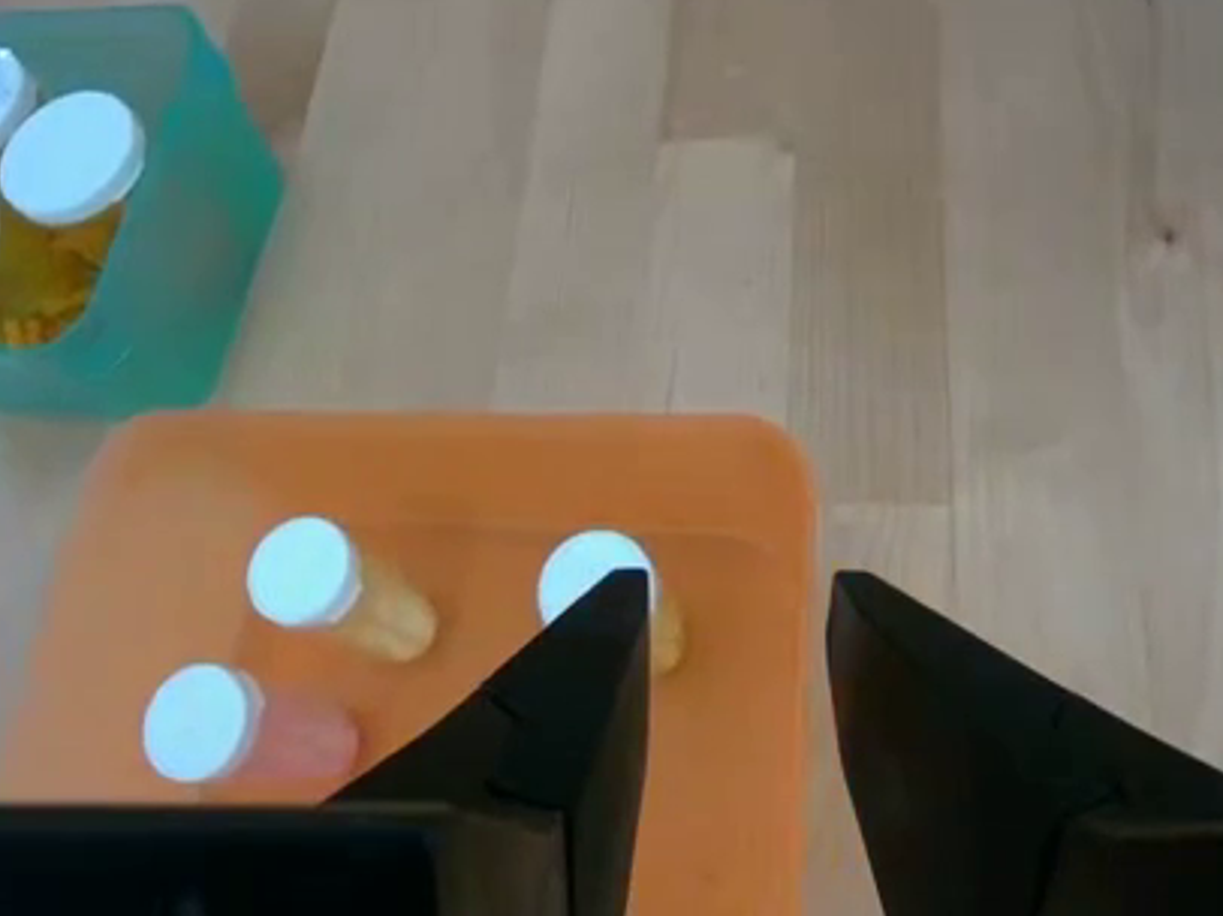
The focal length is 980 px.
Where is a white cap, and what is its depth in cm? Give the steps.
Position in the image: (73, 161)
Edges: (8, 197), (137, 120)
Span in the image = √((137 − 8)² + (197 − 120)²) = 150 px
True span ≈ 4.7 cm
Depth = focal length × true span / span in the image = 980 × 4.7 / 150 = 30.7 cm
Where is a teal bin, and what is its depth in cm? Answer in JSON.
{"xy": [134, 363], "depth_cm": 30.0}
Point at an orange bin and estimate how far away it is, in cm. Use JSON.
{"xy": [462, 492], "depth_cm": 27.8}
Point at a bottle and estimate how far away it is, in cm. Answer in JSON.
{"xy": [326, 589], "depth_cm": 23.0}
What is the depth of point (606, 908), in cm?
8.3
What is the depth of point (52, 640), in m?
0.239
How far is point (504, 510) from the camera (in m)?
0.286
